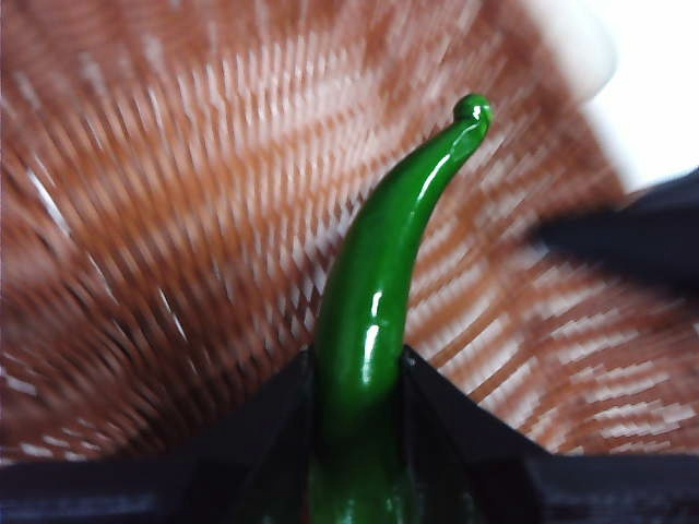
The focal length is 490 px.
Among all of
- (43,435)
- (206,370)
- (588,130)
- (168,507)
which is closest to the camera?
(168,507)

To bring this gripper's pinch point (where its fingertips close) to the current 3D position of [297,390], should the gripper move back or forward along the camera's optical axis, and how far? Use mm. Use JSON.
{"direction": "back", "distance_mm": 29}

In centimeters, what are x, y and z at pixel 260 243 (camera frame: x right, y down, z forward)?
(-3.7, -0.7, 18.8)

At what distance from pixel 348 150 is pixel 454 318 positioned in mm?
84

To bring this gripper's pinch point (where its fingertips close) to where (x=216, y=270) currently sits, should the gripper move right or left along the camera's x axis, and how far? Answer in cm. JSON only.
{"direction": "left", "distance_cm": 5.1}

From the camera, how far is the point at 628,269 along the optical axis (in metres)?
0.18

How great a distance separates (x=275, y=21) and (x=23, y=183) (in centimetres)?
10.9

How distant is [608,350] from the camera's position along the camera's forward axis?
217mm

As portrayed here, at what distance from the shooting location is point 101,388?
0.535 feet

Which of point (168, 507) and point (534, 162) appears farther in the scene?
point (534, 162)

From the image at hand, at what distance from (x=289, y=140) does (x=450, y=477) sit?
5.77 inches

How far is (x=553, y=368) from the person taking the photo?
0.21 meters

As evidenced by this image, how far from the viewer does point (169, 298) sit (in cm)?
17.3

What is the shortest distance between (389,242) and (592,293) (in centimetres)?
13.6

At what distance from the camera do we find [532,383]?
0.698ft

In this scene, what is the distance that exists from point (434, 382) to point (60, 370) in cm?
12.0

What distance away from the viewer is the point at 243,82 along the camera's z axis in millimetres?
192

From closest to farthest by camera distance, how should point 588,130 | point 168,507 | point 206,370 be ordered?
point 168,507
point 206,370
point 588,130

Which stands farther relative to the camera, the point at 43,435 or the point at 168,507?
the point at 43,435

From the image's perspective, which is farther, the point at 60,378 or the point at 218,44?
the point at 218,44

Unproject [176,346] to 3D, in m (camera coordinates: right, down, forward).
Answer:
(-0.063, 0.029, 0.172)

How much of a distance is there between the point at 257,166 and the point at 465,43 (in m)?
0.10

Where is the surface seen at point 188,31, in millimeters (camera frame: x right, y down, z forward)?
(-62, -84, 181)

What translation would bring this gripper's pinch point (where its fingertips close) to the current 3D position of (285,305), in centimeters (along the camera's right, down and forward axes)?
(-2.8, -1.1, 5.8)

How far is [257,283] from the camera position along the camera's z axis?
186mm

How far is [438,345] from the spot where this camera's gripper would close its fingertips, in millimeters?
81

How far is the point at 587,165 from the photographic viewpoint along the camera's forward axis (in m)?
0.20
